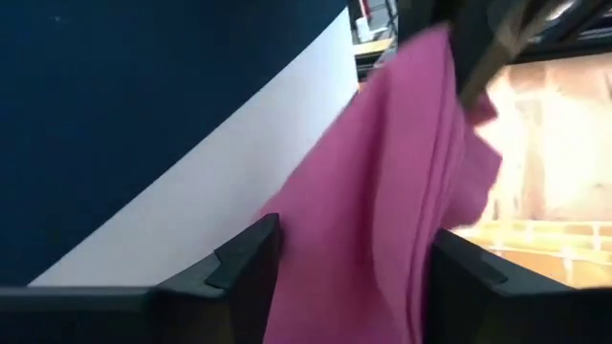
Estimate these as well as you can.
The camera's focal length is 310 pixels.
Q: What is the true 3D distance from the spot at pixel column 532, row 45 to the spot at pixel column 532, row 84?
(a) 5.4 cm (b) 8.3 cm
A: a
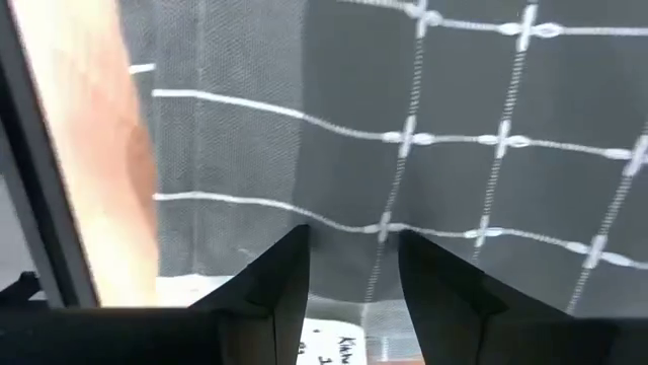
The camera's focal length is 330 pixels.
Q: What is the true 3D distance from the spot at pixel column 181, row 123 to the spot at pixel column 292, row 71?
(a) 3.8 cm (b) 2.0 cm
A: a
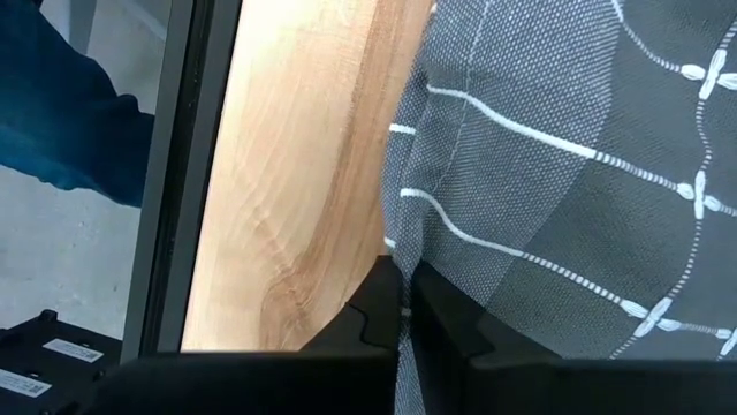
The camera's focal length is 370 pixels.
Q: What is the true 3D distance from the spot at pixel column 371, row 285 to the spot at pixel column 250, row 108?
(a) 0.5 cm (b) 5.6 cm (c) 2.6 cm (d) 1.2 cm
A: b
